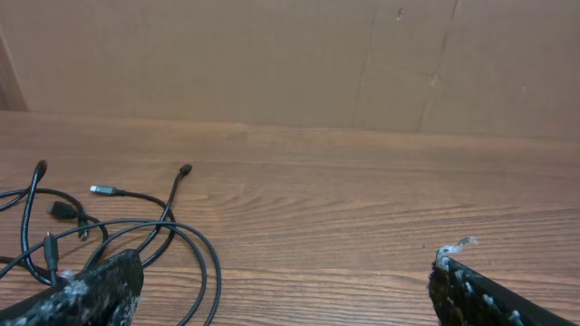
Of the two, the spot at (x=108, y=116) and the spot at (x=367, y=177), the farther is the spot at (x=108, y=116).
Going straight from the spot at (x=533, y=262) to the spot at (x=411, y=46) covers 41 centimetres.
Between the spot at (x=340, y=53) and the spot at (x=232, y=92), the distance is 22 centimetres.
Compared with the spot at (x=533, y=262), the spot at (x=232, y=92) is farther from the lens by 26 centimetres.
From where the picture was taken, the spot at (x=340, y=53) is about 56 centimetres away.
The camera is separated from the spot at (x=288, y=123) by 62 centimetres.
